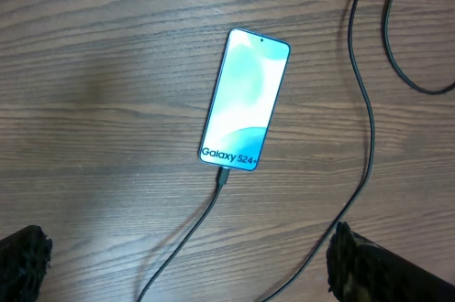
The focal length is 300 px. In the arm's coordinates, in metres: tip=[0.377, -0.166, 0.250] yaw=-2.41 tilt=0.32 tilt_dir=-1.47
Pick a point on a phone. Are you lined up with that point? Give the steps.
Phone: at (256, 58)
Where the gripper would land: (148, 123)
Gap right in the image ≈ 0.122 m
Gap up in the image ≈ 0.075 m
Image right, in the arm's axes = (cos(yaw), sin(yaw)) = (cos(-2.41), sin(-2.41)) = (-0.744, -0.668)
Image up, in the arm's axes = (-sin(yaw), cos(yaw)) = (0.668, -0.744)
Move = gap right · image right + gap up · image up = 0.122 · (-0.744, -0.668) + 0.075 · (0.668, -0.744) = (-0.041, -0.137) m
New position = tip + move = (0.377, -0.166) + (-0.041, -0.137) = (0.336, -0.303) m
Length of the move = √((-0.041)² + (-0.137)²) = 0.143 m
Lined up (within 0.02 m)? 0.143 ≥ 0.02, so no
